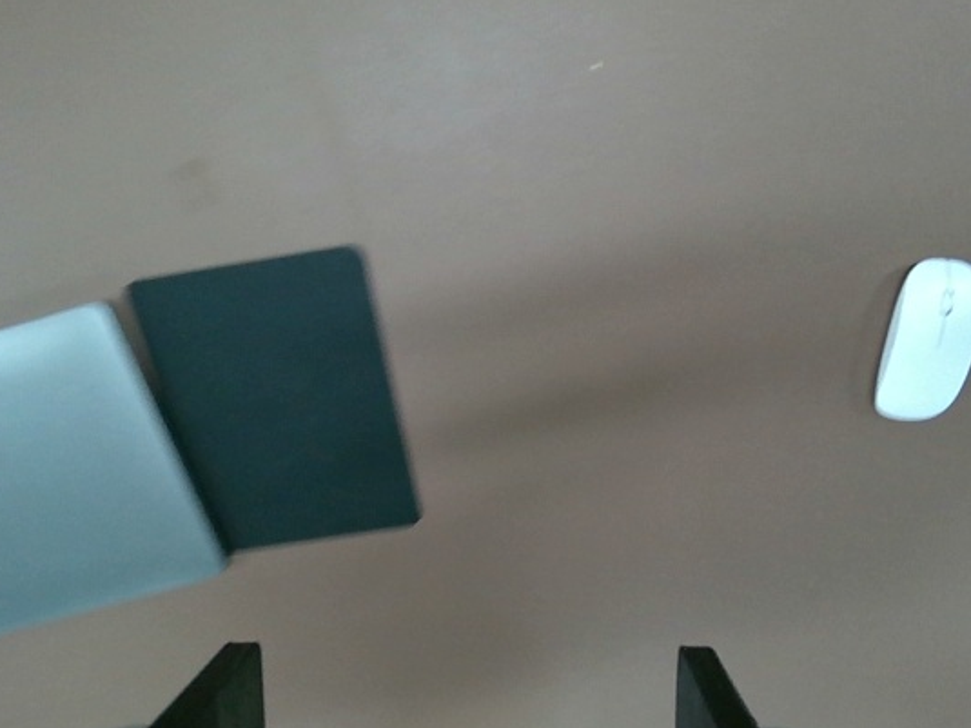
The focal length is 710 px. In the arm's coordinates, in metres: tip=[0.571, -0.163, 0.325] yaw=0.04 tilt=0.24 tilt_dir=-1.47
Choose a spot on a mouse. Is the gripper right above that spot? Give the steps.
Mouse: at (930, 338)
Going straight down, the gripper lands at: (491, 329)
Gap right in the picture ≈ 0.297 m
Gap up in the picture ≈ -0.010 m
Picture right, in the arm's axes = (cos(yaw), sin(yaw)) = (cos(0.04), sin(0.04)) = (0.999, 0.040)
Picture up, in the arm's axes = (-sin(yaw), cos(yaw)) = (-0.040, 0.999)
Move = gap right × picture right + gap up × picture up = 0.297 × (0.999, 0.040) + (-0.010) × (-0.040, 0.999) = (0.297, 0.002) m
Target = tip + move = (0.571, -0.163) + (0.297, 0.002) = (0.868, -0.161) m
Distance to move = √(0.297² + 0.002²) = 0.297 m
Lined up (within 0.02 m)? 0.297 ≥ 0.02, so no
